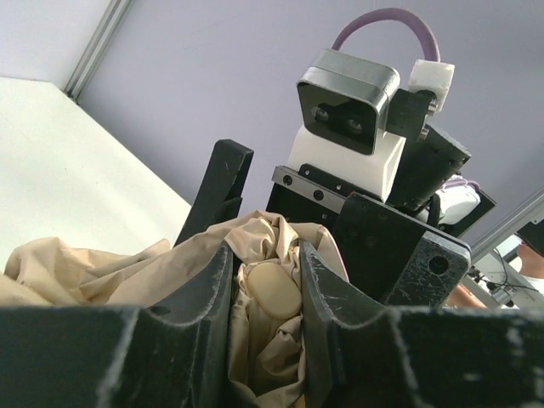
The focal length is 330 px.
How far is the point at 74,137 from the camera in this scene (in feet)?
2.28

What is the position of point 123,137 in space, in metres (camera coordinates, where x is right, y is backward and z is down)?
(-0.404, -0.879, -0.178)

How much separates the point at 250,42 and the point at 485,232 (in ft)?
2.31

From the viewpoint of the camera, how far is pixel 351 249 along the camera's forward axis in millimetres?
172

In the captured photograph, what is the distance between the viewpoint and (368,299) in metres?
0.08

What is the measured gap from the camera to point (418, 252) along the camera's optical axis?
0.15 metres

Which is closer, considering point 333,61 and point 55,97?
point 333,61

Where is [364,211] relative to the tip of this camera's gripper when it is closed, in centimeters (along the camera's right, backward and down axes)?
(4.7, -1.7, -1.4)

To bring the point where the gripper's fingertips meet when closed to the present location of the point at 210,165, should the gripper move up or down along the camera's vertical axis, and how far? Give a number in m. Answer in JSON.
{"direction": "up", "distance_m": 0.039}

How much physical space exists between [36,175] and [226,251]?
0.57m

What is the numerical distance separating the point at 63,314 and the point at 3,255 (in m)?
0.49

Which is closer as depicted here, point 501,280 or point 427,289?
point 427,289

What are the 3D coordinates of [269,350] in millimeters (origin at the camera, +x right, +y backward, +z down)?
(-2, -106, 47)

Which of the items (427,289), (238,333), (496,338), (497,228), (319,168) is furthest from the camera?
(497,228)

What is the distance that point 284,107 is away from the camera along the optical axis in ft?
2.58

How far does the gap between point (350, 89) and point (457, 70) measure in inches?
27.19

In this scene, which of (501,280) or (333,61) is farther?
(501,280)

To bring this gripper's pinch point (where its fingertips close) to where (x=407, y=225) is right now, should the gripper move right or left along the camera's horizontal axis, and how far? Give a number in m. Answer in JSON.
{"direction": "right", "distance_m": 0.065}

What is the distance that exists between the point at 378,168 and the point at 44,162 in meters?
0.61

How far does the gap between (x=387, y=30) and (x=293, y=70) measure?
21.4cm

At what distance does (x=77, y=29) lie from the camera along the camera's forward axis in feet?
2.47

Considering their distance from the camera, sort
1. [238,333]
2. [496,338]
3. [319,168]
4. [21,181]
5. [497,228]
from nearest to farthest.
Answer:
[496,338] < [238,333] < [319,168] < [21,181] < [497,228]

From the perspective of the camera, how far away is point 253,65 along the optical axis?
0.78 m

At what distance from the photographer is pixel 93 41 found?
0.81 meters

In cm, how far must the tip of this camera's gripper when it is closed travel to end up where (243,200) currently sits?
71.9

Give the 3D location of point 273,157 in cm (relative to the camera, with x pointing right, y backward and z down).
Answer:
(-0.4, -82.3, -11.5)

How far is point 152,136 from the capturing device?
865 mm
